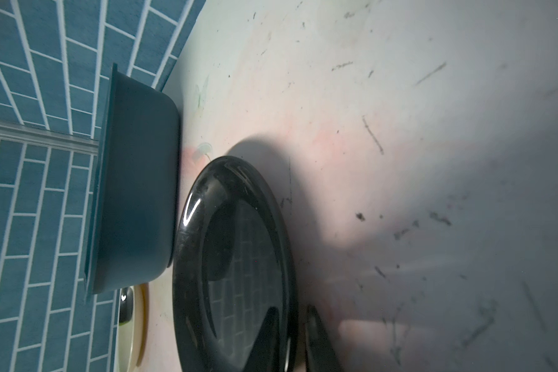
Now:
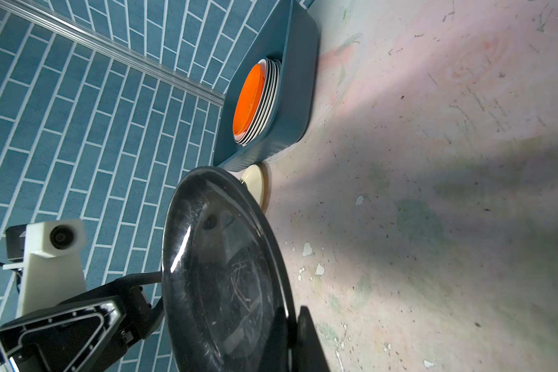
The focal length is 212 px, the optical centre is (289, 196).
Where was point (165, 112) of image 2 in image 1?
[15, 183]
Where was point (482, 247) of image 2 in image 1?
out of view
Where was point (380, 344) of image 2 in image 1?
out of view
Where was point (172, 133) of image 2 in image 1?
[33, 209]
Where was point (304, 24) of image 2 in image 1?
[144, 115]
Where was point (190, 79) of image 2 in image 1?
[54, 132]
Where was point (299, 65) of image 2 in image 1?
[139, 182]
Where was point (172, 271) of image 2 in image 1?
out of view
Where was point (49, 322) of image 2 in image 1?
out of view
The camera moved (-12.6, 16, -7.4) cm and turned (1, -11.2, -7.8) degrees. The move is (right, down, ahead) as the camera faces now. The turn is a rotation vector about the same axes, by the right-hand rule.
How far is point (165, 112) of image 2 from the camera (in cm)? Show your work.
In image 1: (15, 183)
Lens distortion: small
With the camera's turn undone = (15, 183) rotated by (-1, 11.2, 7.8) degrees = (108, 161)
Shift in x = 108 - 165 = -57 px
Pixels from centre = 108 - 289 = -181 px
Depth = (focal length · move right - pixels from centre · move ahead) / shift = (212 · (-12.6) - (-181) · (-7.4)) / (-57) = (-2671.2 - 1339.4) / (-57) = -4010.6 / (-57) = 70.4 cm
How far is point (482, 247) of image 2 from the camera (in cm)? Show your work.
In image 1: out of view, so can't triangulate
Depth ≈ 14.2 cm
